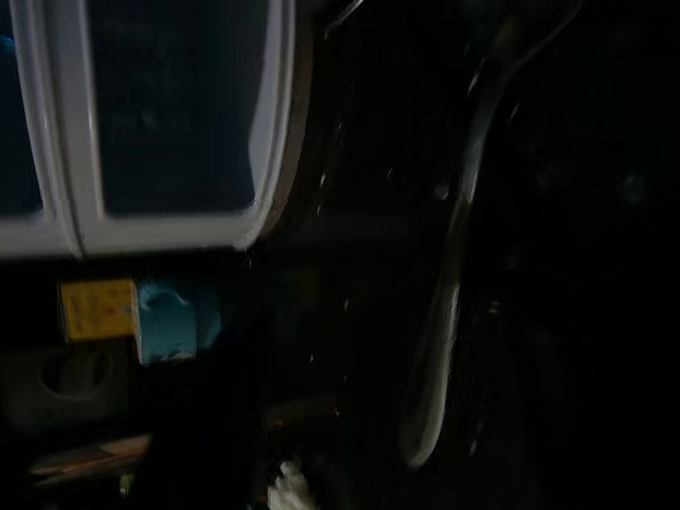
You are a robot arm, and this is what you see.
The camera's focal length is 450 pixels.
Query: Checking: how far is the spot at pixel (85, 461) from the spot at pixel (83, 210) (cm)?
Result: 35.7 centimetres
Query: Can you estimate how far the spot at pixel (397, 204) is from the spot at pixel (38, 28) (cm)?
Result: 14.1 centimetres
Query: Where along the depth axis is the spot at pixel (79, 10), counting from the camera (cm)?
Result: 15.9 centimetres
